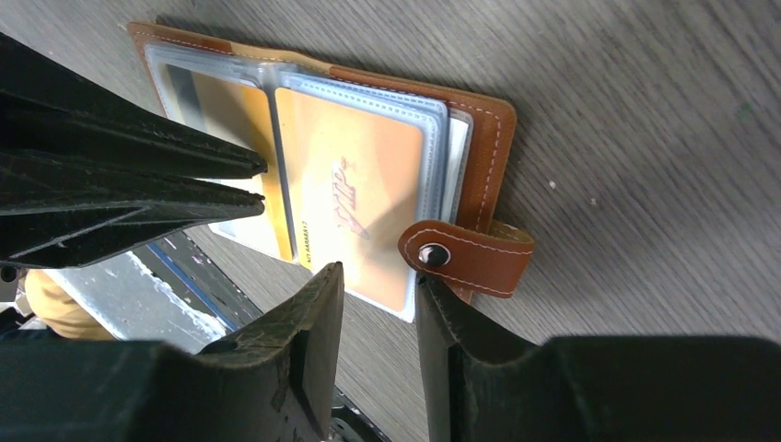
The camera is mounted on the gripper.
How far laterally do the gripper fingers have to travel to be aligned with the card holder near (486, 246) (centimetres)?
3.2cm right or so.
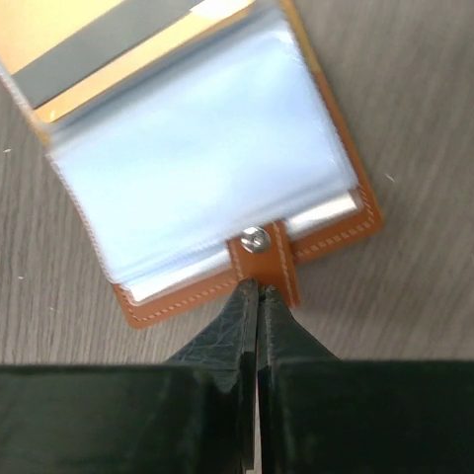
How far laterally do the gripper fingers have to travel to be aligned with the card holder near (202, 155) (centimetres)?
1.8cm left or so.
